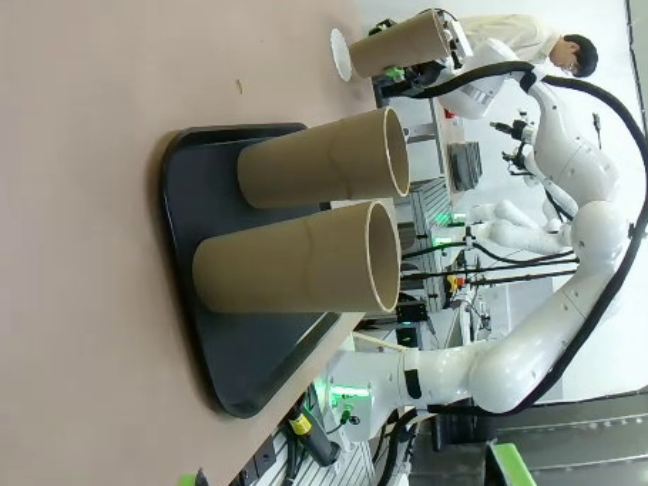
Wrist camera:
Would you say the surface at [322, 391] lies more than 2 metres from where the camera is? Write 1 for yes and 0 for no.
0
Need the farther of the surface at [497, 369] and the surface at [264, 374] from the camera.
The surface at [497, 369]
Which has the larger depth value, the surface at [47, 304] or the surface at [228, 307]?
The surface at [228, 307]
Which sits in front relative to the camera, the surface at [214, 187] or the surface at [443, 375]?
The surface at [214, 187]
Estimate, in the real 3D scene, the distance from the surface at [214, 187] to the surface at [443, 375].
0.619 metres
